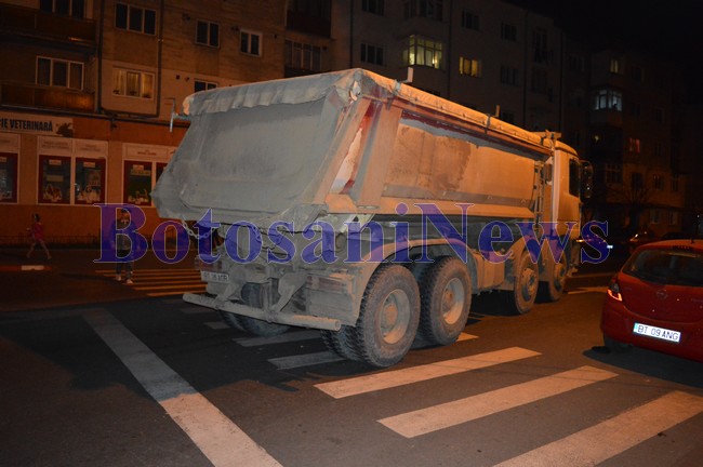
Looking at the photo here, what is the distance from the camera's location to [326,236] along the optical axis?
21.2 feet

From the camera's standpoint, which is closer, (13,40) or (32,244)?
(32,244)

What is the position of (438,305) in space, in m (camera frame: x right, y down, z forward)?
(1.17, 0.97, 7.52)

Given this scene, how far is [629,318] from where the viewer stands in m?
7.08

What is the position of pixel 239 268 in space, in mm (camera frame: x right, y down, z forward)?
(-1412, 443, 7031)

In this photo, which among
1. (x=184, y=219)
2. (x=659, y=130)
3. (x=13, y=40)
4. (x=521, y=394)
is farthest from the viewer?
(x=659, y=130)

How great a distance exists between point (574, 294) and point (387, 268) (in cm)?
827

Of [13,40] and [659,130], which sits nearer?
[13,40]

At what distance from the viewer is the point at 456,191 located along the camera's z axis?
8.12 metres

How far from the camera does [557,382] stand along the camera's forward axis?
6.46 metres

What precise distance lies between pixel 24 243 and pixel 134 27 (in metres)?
10.9

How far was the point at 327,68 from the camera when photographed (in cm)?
3266

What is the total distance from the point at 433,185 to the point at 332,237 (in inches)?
73.9

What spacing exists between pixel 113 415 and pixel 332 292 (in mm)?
2490

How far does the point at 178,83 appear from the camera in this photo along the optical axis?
1067 inches

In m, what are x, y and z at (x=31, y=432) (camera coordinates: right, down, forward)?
(-2.57, 1.61, 4.48)

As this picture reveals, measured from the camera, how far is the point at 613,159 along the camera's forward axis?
4669cm

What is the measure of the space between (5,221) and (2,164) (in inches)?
92.4

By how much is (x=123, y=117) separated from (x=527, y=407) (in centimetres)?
2459

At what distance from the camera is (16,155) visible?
23422mm

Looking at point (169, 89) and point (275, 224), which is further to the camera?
point (169, 89)

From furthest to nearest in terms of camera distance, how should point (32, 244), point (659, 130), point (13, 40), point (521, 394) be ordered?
point (659, 130) → point (13, 40) → point (32, 244) → point (521, 394)

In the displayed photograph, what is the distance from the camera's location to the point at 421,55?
36219 millimetres
